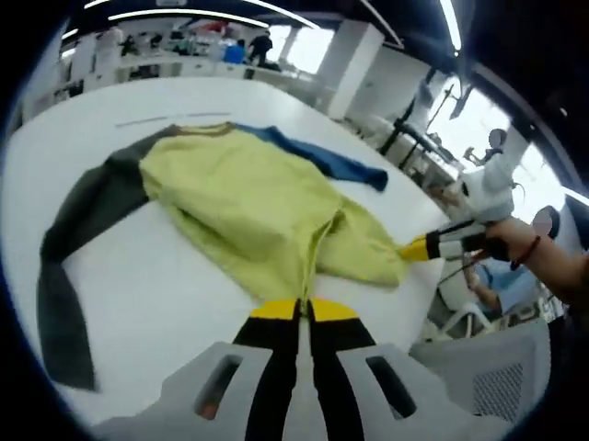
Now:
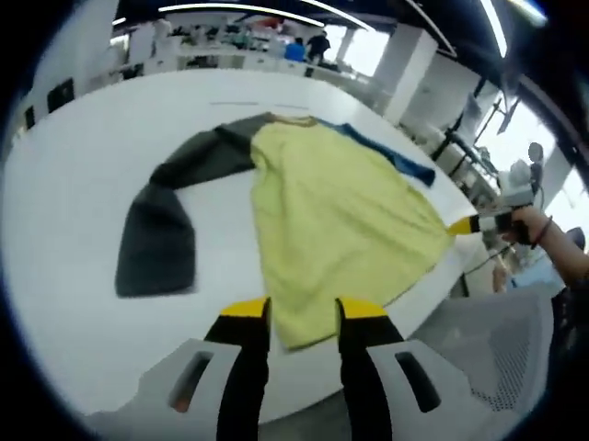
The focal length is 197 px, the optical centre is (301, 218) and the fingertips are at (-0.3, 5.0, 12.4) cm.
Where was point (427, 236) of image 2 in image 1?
[373, 263]
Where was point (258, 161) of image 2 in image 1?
[152, 191]
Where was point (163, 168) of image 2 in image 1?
[48, 236]
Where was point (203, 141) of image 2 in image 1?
[88, 185]
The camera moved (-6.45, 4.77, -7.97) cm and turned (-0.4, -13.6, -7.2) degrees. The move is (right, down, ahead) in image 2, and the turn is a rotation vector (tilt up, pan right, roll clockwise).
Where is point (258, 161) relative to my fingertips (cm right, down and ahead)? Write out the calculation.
In image 1: (152, 191)
Lens distortion: too large to triangulate
Estimated depth ≈ 27.4 cm
Right of the camera ≈ -6.4 cm
Down from the camera ≈ -8.3 cm
From the fingertips = (right, down, depth) - fingertips = (-6.4, -8.3, 27.4) - (-0.3, 5.0, 12.4) = (-6.1, -13.3, 15.0) cm
Between the fingers? no
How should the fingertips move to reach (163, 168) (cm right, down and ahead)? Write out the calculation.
In image 1: (48, 236)
Lens distortion: too large to triangulate
Estimated depth ≈ 19.5 cm
Right of the camera ≈ -17.3 cm
Down from the camera ≈ -6.2 cm
From the fingertips = (right, down, depth) - fingertips = (-17.3, -6.2, 19.5) - (-0.3, 5.0, 12.4) = (-17.0, -11.2, 7.1) cm
Between the fingers? no
